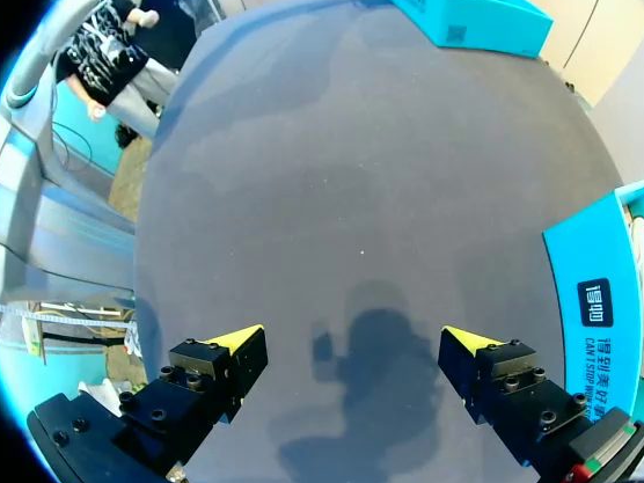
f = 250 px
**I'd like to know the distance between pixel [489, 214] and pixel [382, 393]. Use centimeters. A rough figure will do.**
Estimated: 25 cm.

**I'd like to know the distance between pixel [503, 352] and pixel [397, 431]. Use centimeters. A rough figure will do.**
Estimated: 23 cm.

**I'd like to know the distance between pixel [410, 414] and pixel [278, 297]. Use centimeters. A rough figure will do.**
Estimated: 21 cm.

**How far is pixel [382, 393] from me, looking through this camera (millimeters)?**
About 227 mm.

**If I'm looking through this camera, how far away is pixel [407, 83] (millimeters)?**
Its depth is about 320 mm.

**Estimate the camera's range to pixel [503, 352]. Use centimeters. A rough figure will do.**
6 cm, roughly.

